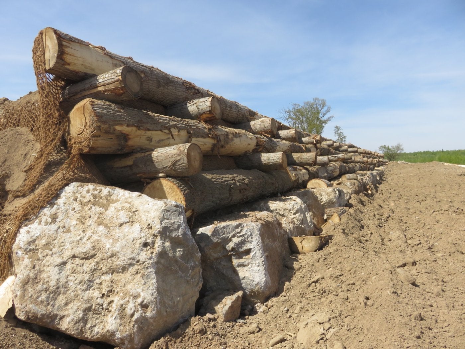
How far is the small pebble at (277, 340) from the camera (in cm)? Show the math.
Edge pixels: (268, 345), (284, 337)
True size ≈ 14.8 cm
Apparent size = √((284 − 268)² + (345 − 337)²) = 18 px
Focal length ≈ 310 px
Distance from the camera = focal length × true size / apparent size = 310 × 14.8 / 18 = 254.9 cm
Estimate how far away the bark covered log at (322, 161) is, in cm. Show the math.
Edge pixels: (316, 161), (329, 161)
True size ≈ 33.8 cm
Apparent size = 329 − 316 = 13 px
Distance from the camera = focal length × true size / apparent size = 310 × 33.8 / 13 = 806.0 cm
